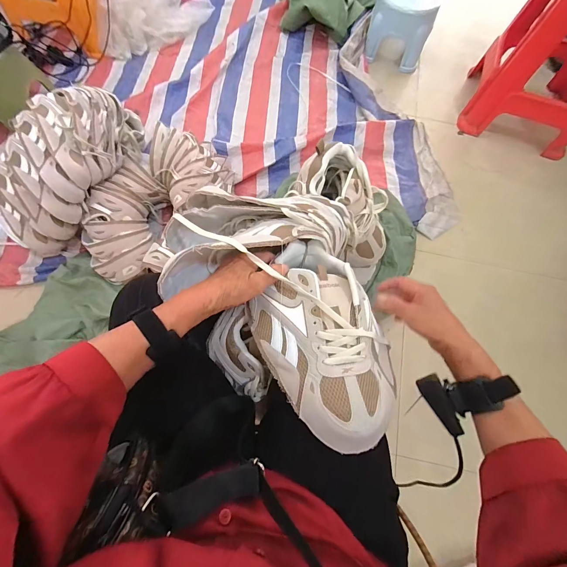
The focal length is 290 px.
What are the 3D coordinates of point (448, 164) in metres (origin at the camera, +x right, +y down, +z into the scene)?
(0.695, -0.502, 1.236)

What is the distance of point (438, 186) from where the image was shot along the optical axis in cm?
104.2

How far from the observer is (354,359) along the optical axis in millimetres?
356

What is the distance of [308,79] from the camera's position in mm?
1236

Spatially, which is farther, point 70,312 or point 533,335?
point 533,335

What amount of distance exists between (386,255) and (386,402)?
0.581 metres

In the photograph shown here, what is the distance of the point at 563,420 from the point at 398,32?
1.511m

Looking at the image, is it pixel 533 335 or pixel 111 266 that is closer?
pixel 111 266

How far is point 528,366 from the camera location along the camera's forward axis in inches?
37.61

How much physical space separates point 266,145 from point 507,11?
168.6 centimetres

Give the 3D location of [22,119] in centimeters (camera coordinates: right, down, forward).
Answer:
(-59.1, -37.2, 66.6)

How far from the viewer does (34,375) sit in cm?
26.1

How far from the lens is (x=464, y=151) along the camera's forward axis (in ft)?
3.958

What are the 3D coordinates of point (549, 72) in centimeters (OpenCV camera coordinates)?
(117.7, -93.6, 130.0)

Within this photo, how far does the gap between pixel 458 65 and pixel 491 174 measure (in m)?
0.615

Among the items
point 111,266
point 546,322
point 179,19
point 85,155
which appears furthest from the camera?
point 179,19

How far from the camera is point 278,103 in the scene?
1.179m

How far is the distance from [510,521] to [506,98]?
4.308 feet

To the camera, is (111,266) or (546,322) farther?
(546,322)

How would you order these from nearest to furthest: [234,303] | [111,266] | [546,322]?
1. [234,303]
2. [111,266]
3. [546,322]

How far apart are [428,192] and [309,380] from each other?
0.938 metres

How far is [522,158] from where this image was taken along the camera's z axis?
1122mm

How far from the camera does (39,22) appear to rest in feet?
4.055
